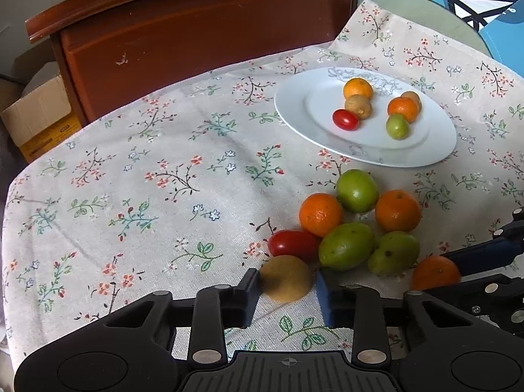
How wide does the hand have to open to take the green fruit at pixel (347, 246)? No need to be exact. I'd put it at 36 mm.
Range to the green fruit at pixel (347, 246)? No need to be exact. The camera is 160 mm from the green fruit at pixel (347, 246).
